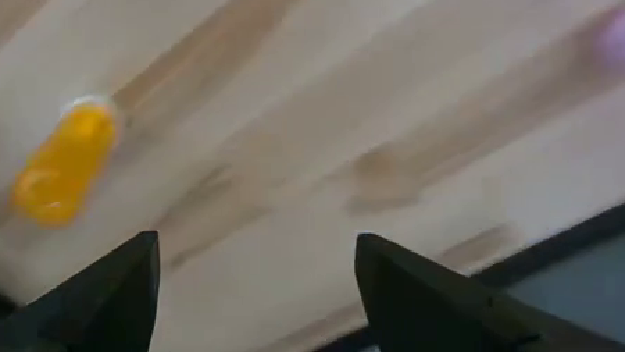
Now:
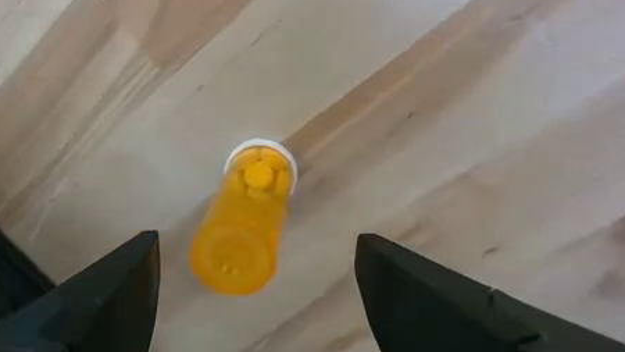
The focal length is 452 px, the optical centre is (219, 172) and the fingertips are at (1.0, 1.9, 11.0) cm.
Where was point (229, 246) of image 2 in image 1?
[59, 186]
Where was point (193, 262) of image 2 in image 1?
[17, 197]
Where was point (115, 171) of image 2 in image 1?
out of view
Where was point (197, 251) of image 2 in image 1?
[24, 189]
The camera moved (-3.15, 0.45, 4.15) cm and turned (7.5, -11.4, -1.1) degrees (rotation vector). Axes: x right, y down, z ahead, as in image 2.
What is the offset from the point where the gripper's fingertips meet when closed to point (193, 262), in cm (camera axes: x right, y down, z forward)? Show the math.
In image 1: (17, 197)
Lens distortion: small
With the camera's turn undone = (17, 197) rotated by (-7.5, 11.4, 1.1) degrees = (114, 251)
Disparity in x = 114 - 193 = -79 px
Pixels from centre = 114 - 219 = -105 px
Depth = (focal length · move right - pixels from centre · move ahead) / disparity = (452 · (-3.15) - (-105) · 4.15) / (-79) = (-1423.8 - (-435.75)) / (-79) = -988.05 / (-79) = 12.5 cm
Right of the camera = (x - centre x) · depth / focal length = (193 - 219) · 12.5 / 452 = -0.7 cm
Down from the camera = (y - centre y) · depth / focal length = (262 - 172) · 12.5 / 452 = 2.5 cm
Offset = (right, down, depth) - fingertips = (-0.7, 2.5, 12.5) - (1.0, 1.9, 11.0) = (-1.7, 0.6, 1.5) cm
Between the fingers? maybe
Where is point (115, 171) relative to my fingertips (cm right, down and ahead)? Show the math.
In image 1: out of view, so can't triangulate
Depth by eye ≈ 19.0 cm
Right of the camera = (x - centre x) · depth / focal length = (115 - 219) · 19.0 / 452 = -4.4 cm
Down from the camera = (y - centre y) · depth / focal length = (171 - 172) · 19.0 / 452 = 0.0 cm
Offset = (right, down, depth) - fingertips = (-4.4, 0.0, 19.0) - (1.0, 1.9, 11.0) = (-5.4, -1.9, 8.0) cm
Between the fingers? no
